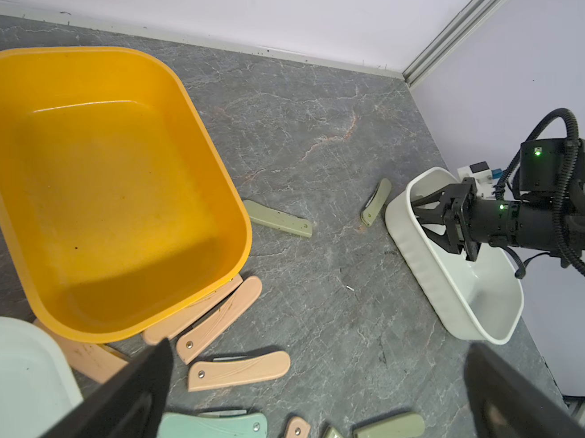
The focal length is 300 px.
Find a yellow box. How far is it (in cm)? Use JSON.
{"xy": [98, 50], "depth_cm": 28.9}
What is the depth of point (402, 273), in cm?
45.9
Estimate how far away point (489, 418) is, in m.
0.082
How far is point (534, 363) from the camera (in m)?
0.529
